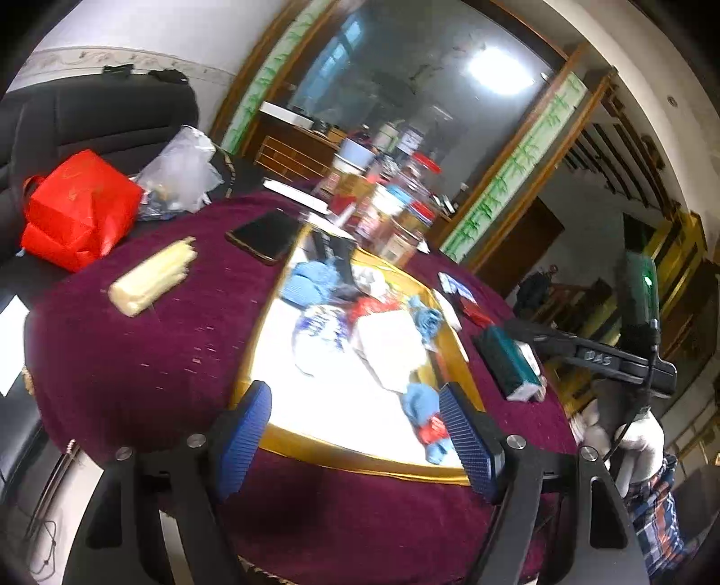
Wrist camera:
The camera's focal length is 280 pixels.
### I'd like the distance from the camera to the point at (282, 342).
23.2 centimetres

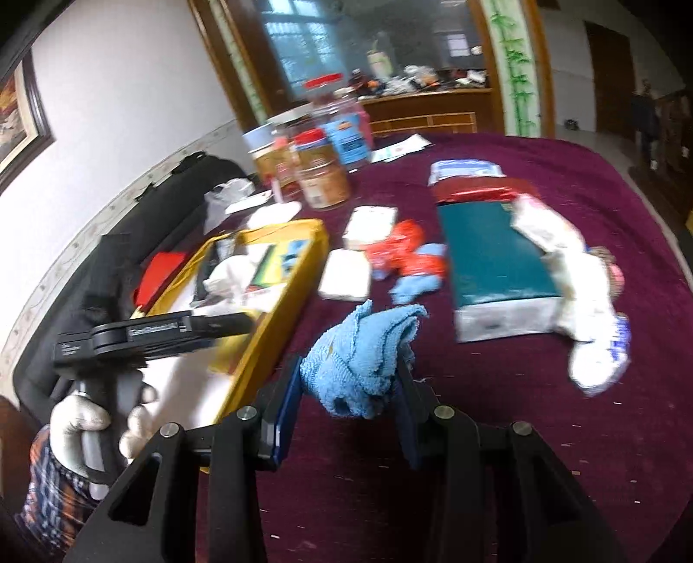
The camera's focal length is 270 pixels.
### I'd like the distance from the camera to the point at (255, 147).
49.1 centimetres

